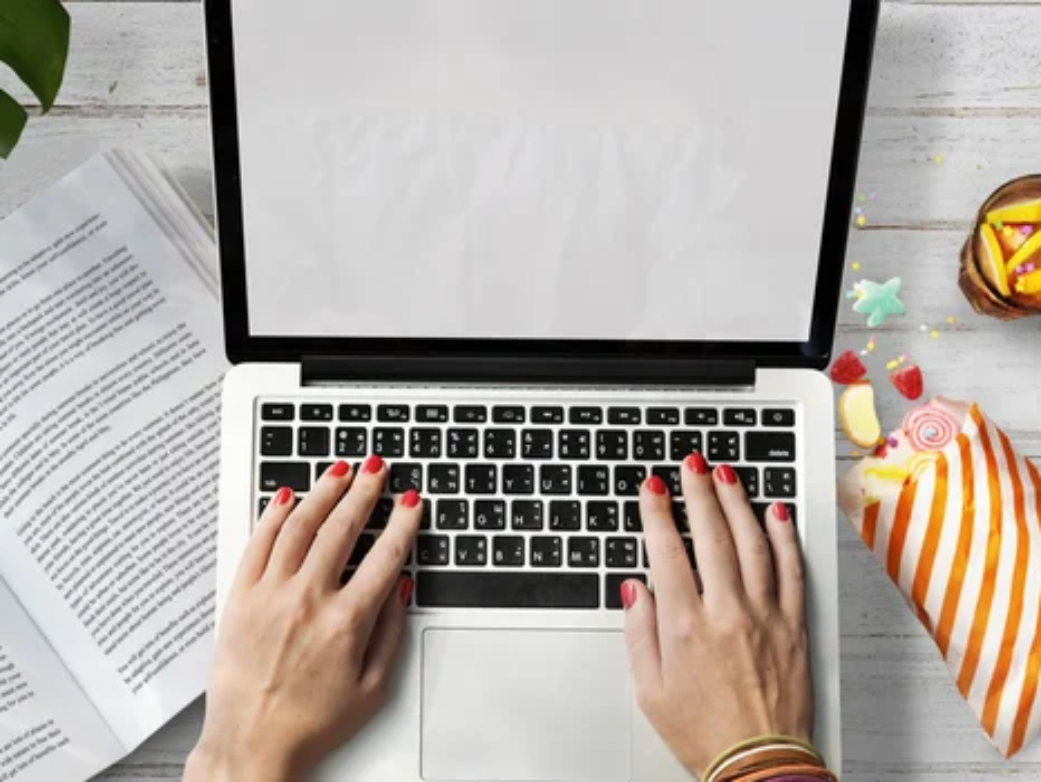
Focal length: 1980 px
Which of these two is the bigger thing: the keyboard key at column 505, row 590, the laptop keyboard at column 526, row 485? laptop keyboard
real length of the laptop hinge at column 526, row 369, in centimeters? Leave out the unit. 22.8
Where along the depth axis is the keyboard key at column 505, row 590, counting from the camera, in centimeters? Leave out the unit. 98.5
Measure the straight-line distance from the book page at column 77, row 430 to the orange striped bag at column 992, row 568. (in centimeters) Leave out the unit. 49.0
